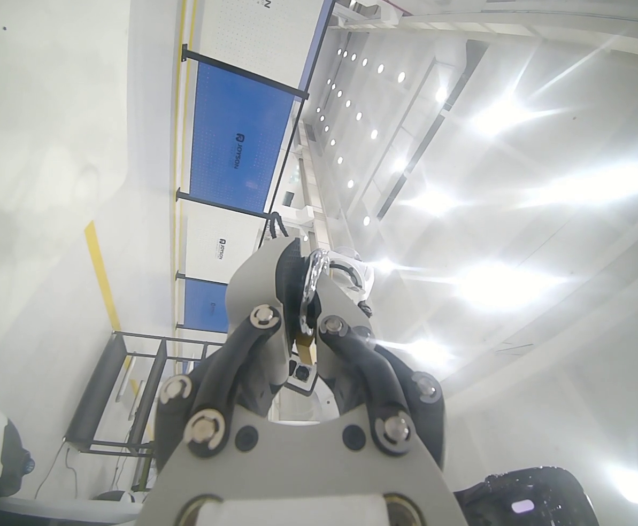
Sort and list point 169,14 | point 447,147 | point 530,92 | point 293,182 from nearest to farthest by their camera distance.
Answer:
point 169,14 < point 530,92 < point 447,147 < point 293,182

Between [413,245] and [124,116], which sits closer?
[124,116]

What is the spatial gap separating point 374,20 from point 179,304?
26.339 feet

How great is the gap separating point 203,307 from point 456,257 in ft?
14.500

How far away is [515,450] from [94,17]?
404.2cm

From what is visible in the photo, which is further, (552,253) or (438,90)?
(438,90)

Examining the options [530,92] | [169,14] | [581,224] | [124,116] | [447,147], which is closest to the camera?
[124,116]

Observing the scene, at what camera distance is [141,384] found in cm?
272.3

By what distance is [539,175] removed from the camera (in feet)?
10.132

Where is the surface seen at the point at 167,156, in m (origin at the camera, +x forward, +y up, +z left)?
(2.489, 1.081, 1.541)

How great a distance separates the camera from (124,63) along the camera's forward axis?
290 millimetres

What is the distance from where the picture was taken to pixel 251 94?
96.32 inches

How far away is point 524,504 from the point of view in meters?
0.402

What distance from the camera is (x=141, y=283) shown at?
242.7cm

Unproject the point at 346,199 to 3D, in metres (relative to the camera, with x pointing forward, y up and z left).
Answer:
(8.250, 2.034, -0.892)

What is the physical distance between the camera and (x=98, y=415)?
167.8 cm

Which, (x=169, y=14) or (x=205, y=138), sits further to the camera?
(x=205, y=138)

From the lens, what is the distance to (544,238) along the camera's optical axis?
2.913 metres

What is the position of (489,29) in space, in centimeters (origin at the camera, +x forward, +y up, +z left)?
(392.6, 384.3, -281.6)

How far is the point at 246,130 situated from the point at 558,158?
3614 millimetres

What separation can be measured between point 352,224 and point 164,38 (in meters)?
6.106

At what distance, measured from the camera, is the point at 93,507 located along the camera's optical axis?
1.190 ft

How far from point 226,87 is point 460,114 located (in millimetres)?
4187
